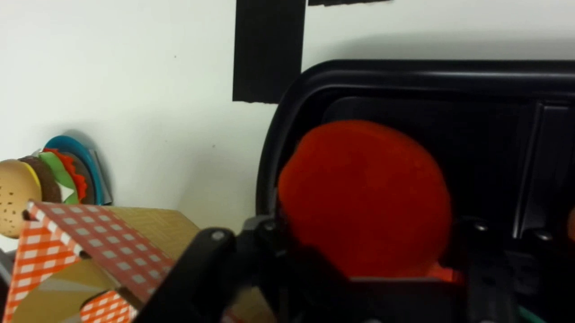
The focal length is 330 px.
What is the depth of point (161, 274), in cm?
17.9
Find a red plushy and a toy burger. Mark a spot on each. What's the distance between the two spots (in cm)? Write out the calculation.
Red plushy: at (362, 189), depth ~ 13.8 cm
Toy burger: at (55, 176), depth ~ 27.3 cm
Difference across the image ~ 22.4 cm
Depth difference = 27.3 - 13.8 = 13.5 cm
Straight-line distance = sqrt(difference across the image**2 + depth difference**2) = sqrt(22.4**2 + 13.5**2) = 26.2 cm
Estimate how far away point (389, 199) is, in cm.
13.5
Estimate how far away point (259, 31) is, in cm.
20.9
